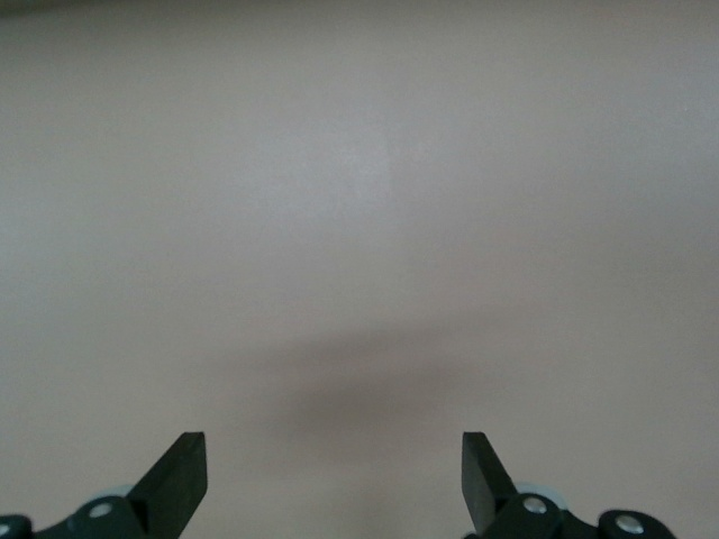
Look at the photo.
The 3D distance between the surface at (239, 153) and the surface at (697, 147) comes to 626 mm.
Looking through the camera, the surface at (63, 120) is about 575 mm away.
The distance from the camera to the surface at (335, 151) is 586 mm.
